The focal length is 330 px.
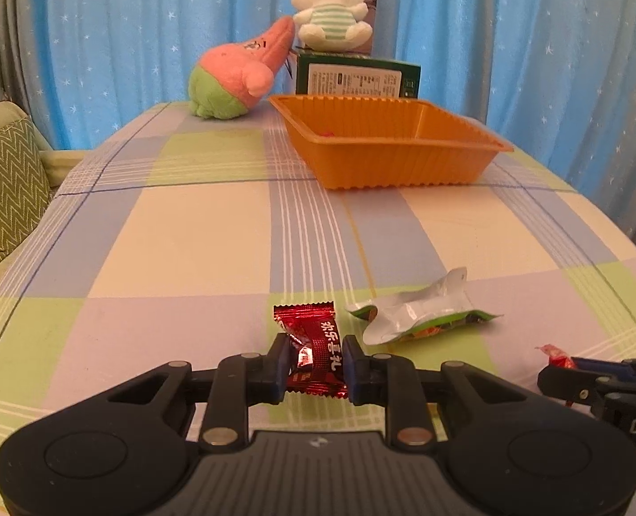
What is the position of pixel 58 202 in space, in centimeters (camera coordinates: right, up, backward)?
(-32.1, 7.0, -31.5)

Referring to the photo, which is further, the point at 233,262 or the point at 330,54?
the point at 330,54

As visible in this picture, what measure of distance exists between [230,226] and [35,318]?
197 mm

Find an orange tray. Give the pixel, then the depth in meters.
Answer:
(397, 166), 0.343 meters

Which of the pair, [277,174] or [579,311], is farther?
[277,174]

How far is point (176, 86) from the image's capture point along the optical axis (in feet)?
2.731

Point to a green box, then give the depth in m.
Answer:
(358,80), 0.473 m

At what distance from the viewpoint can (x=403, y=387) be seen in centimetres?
8.0

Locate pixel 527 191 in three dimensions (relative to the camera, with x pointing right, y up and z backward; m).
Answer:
(0.317, 0.102, -0.424)

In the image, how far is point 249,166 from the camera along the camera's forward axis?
395 mm

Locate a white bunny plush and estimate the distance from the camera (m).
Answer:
[331, 14], 0.428 m

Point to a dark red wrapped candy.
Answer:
[313, 335]

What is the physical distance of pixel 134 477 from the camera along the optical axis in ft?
0.139

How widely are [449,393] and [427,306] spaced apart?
0.428ft

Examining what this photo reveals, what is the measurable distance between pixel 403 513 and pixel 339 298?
0.203 m

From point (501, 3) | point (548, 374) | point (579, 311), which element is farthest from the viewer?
point (501, 3)

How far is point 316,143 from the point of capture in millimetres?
286

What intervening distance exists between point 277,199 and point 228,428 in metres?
0.295

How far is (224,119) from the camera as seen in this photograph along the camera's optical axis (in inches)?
21.25

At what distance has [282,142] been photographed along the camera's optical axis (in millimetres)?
461

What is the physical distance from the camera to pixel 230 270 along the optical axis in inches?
10.01
